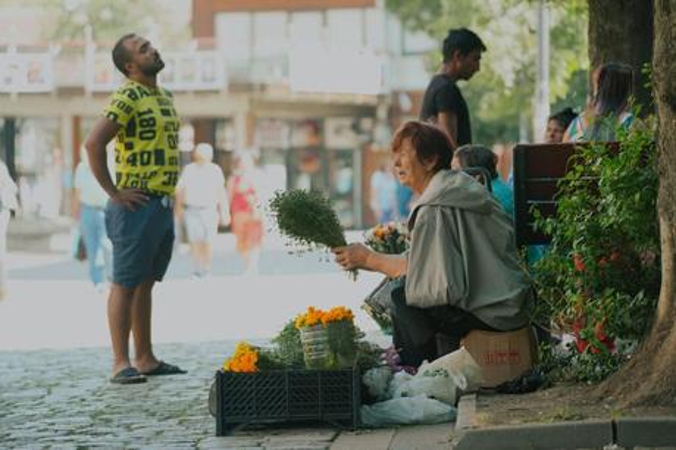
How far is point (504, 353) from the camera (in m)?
13.288
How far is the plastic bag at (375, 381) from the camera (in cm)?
1294.0
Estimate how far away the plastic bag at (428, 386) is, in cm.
1290.2
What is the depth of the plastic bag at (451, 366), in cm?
1295.9
